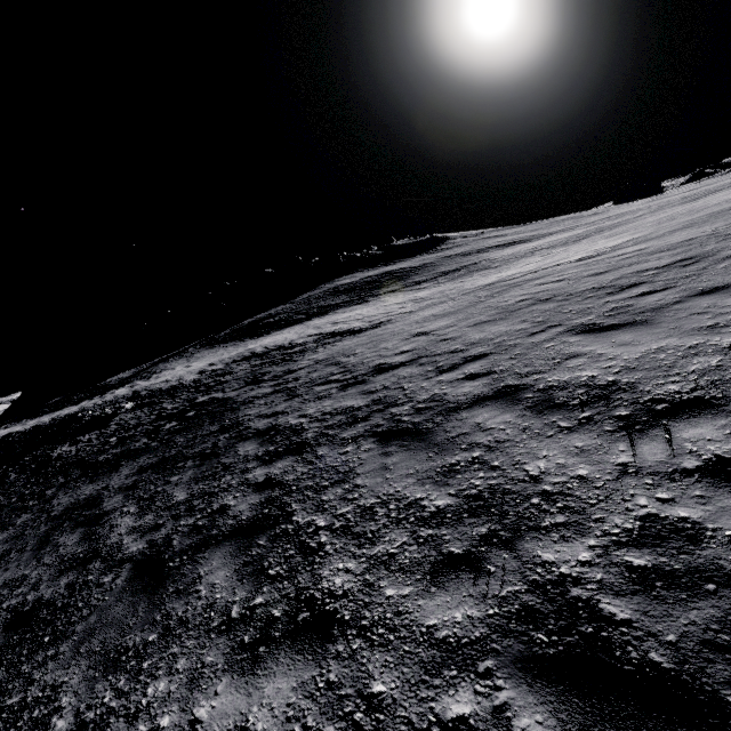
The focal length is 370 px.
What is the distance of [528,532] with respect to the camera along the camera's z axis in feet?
10.2

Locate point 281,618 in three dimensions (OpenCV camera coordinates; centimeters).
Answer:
(-78, 235, 339)

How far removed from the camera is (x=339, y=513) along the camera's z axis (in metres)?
4.55

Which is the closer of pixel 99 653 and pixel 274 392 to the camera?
pixel 99 653

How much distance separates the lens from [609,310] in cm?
727

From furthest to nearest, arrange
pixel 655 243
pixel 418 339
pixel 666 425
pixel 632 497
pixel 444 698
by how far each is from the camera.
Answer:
pixel 655 243 → pixel 418 339 → pixel 666 425 → pixel 632 497 → pixel 444 698

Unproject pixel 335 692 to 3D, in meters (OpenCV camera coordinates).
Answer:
(-0.21, 2.29, 2.56)

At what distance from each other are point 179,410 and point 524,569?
17.4 metres

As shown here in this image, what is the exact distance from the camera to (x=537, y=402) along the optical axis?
4.97 metres

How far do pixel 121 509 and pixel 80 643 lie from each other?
4.41 m

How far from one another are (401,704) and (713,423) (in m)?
3.52

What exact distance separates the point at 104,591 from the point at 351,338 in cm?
1409

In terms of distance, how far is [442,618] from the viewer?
2.72 meters

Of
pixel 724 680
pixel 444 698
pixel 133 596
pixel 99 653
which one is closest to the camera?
pixel 724 680

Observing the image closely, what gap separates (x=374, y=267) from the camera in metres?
68.1

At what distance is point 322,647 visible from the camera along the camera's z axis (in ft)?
9.62

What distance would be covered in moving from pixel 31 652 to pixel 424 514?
5451 millimetres

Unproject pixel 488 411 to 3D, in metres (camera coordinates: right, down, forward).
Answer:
(1.78, 0.67, 5.30)

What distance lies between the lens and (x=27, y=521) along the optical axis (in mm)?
10992

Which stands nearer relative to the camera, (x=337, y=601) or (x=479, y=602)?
(x=479, y=602)

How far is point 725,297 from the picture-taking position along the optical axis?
18.8ft

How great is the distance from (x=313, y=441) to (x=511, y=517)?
14.5 feet

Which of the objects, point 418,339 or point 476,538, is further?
point 418,339
